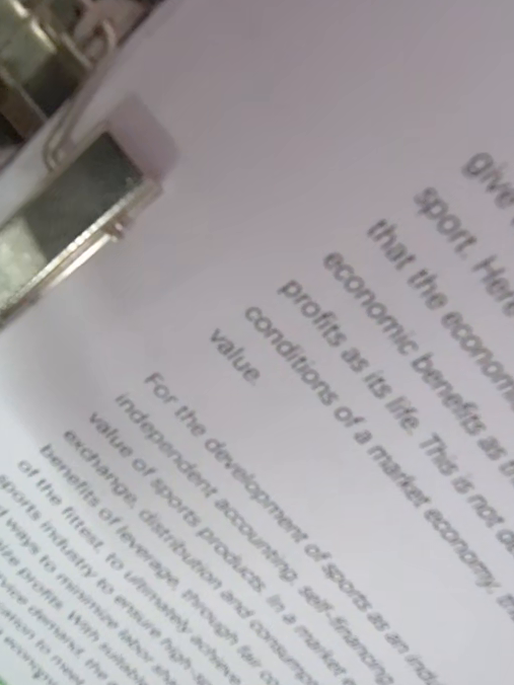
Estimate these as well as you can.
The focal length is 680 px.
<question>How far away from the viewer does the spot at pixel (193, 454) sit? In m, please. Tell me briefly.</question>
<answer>I'd estimate 0.107 m.</answer>
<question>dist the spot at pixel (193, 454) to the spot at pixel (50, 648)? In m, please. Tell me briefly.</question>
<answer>roughly 0.064 m</answer>
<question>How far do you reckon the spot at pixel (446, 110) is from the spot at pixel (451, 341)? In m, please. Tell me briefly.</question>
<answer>Just about 0.028 m.</answer>
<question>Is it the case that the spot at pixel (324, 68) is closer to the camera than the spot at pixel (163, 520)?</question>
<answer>Yes.</answer>
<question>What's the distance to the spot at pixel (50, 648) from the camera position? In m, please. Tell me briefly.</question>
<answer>Looks like 0.138 m.</answer>
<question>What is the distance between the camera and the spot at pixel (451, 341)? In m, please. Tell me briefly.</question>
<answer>Somewhere near 0.089 m.</answer>
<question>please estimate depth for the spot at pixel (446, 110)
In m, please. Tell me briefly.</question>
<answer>Looks like 0.079 m.</answer>
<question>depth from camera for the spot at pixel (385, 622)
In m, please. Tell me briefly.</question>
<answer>It's roughly 0.112 m from the lens.</answer>
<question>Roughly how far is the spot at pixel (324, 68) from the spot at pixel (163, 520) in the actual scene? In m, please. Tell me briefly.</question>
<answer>Roughly 0.074 m in a straight line.</answer>
